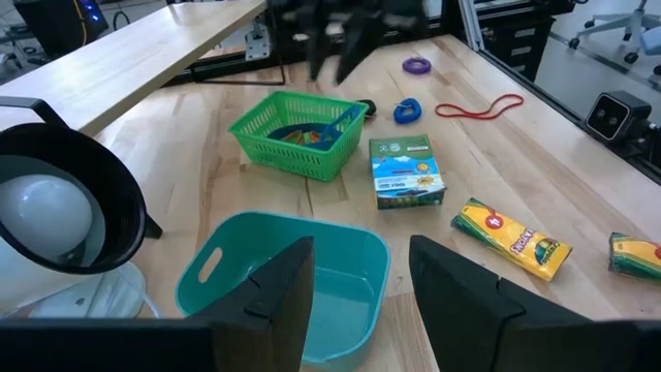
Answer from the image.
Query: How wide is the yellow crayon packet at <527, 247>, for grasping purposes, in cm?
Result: ~3.4 centimeters
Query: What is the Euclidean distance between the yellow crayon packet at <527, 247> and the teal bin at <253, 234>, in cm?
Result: ~24.4 centimeters
